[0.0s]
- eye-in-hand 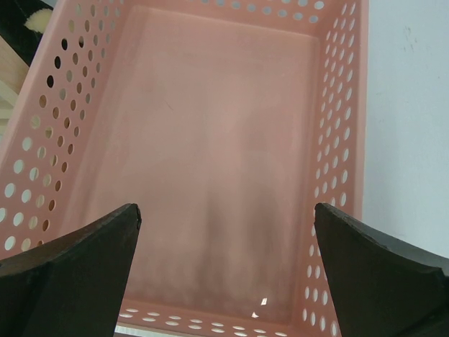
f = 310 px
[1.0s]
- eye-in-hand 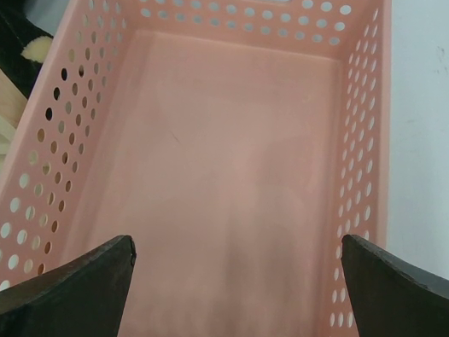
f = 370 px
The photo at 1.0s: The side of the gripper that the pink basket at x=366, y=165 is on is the right.
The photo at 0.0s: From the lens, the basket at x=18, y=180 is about 7 inches away.
